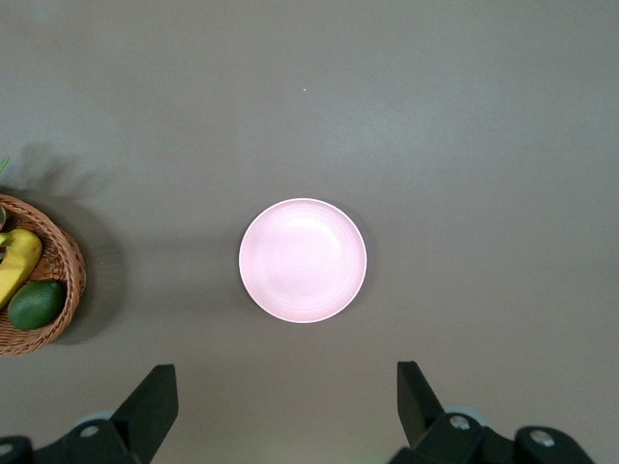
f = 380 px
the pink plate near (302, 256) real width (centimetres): 20
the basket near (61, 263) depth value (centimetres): 58
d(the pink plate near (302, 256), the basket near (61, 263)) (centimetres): 38
